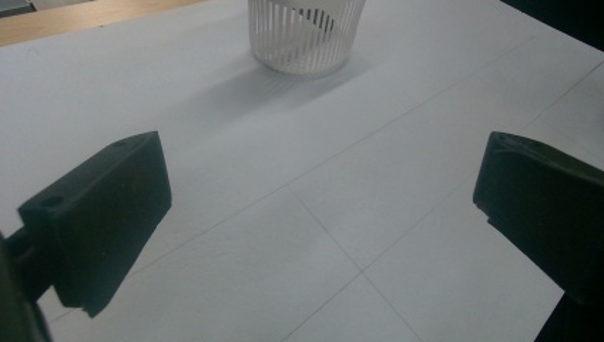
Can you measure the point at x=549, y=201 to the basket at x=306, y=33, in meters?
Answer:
0.277
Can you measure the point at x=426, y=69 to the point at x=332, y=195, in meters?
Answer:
0.238
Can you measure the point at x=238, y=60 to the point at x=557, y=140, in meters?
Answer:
0.370
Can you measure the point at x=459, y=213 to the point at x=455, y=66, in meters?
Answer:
0.229
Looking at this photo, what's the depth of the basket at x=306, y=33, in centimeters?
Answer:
30.1
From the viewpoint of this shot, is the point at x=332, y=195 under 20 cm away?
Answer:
no
